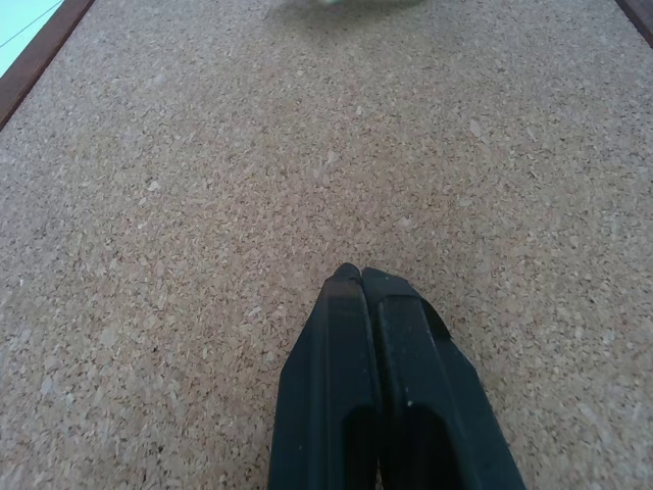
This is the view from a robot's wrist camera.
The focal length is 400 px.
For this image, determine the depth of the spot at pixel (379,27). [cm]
Looks like 17.7 cm.
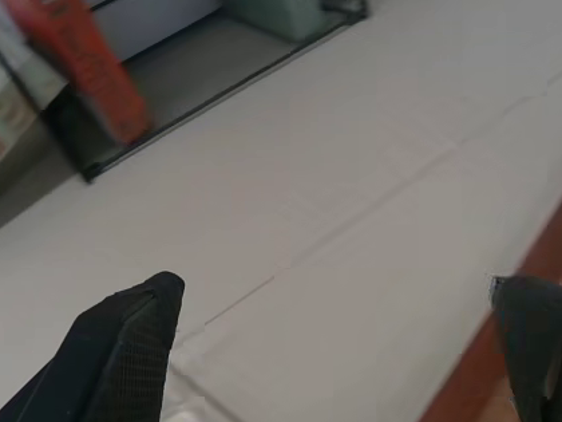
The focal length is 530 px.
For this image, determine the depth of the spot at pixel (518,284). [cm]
Looks like 9.1 cm.
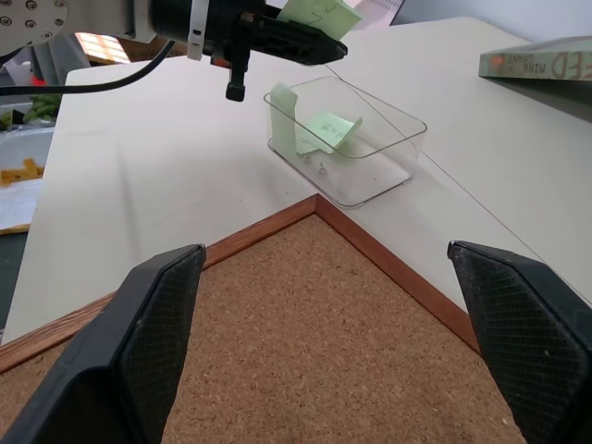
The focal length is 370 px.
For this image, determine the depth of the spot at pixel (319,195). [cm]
Looks like 33.9 cm.
